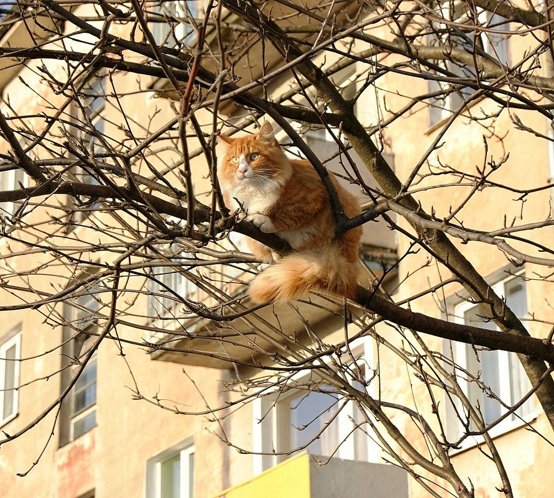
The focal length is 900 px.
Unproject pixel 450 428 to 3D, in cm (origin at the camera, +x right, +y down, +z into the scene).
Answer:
(164, 169, 853)

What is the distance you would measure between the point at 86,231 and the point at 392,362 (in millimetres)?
8266

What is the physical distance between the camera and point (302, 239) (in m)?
5.15

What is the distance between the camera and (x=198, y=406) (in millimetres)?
12094

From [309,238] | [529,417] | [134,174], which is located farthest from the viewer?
[529,417]

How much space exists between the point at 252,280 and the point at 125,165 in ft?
4.80

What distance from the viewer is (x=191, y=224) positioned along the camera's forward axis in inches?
146

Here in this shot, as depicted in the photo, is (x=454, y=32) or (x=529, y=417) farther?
(x=529, y=417)

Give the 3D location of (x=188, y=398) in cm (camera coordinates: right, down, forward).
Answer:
(-121, 206, 1238)

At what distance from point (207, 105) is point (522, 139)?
494 centimetres

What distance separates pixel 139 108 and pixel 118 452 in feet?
18.8

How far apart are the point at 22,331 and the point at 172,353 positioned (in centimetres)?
721

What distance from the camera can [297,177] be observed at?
5.46 m

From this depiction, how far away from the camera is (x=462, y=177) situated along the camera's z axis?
4512mm

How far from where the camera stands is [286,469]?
25.2ft

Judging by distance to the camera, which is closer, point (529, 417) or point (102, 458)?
point (529, 417)

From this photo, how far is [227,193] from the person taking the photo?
5672 millimetres

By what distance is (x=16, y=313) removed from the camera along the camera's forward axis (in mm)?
18359

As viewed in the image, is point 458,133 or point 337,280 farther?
point 458,133

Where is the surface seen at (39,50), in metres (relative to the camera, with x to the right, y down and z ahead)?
(-1.22, -1.02, 4.62)

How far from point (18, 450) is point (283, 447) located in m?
7.61

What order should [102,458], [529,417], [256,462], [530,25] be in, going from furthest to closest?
[102,458] → [256,462] → [529,417] → [530,25]

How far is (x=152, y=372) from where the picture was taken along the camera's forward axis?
43.6 ft
